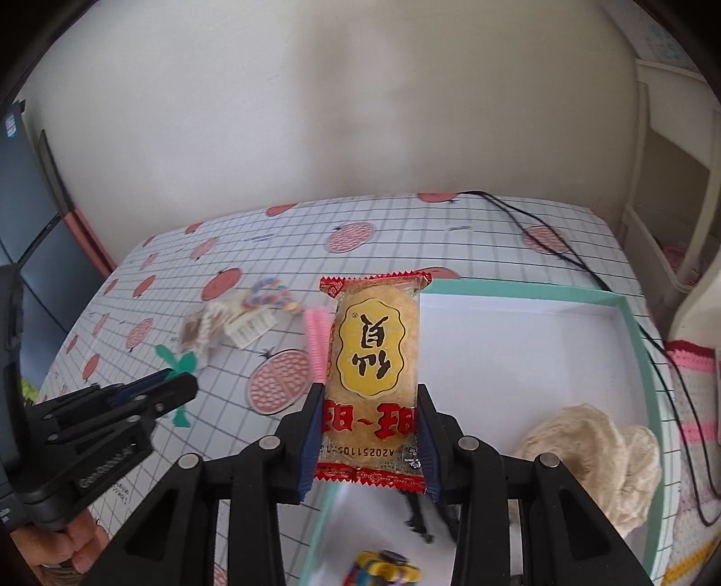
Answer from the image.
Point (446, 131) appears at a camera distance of 36 cm.
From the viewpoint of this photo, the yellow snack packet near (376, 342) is 11 cm away.
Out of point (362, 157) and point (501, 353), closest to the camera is point (501, 353).
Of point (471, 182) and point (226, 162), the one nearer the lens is point (471, 182).
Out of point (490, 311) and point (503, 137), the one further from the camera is point (503, 137).
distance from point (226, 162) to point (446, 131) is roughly 48 cm
